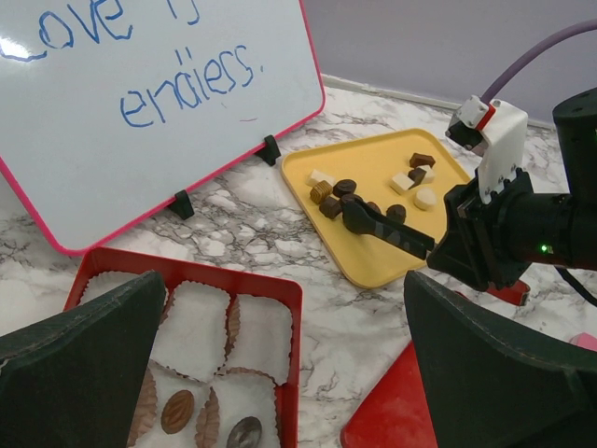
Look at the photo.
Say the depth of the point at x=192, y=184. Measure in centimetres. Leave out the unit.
46.4
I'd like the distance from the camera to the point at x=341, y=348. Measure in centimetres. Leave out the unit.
43.2
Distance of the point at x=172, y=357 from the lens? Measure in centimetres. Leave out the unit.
36.3
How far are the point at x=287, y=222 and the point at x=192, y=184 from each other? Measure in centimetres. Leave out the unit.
12.5
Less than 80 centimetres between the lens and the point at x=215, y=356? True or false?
true
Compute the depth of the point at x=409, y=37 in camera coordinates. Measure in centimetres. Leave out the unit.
68.7
